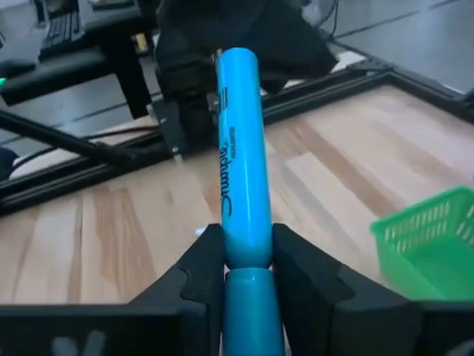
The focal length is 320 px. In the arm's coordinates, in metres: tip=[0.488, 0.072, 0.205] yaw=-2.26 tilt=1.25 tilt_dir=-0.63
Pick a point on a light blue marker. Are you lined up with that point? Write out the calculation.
Light blue marker: pixel (239, 169)
Going straight down, the gripper lands at: (246, 233)
Error right in the picture ~ 0.000 m
Error up in the picture ~ 0.013 m
Picture right, in the arm's axes = (cos(yaw), sin(yaw)) = (cos(-2.26), sin(-2.26)) = (-0.636, -0.772)
Picture up, in the arm's axes = (-sin(yaw), cos(yaw)) = (0.772, -0.636)
Move = error right * picture right + error up * picture up = 0.000 * (-0.636, -0.772) + 0.013 * (0.772, -0.636) = (0.010, -0.008) m
Target = tip + move = (0.488, 0.072) + (0.010, -0.008) = (0.498, 0.064) m
Length of the move = sqrt(0.010**2 + (-0.008)**2) = 0.013 m
Lined up (within 0.02 m)? 0.013 < 0.02, so yes
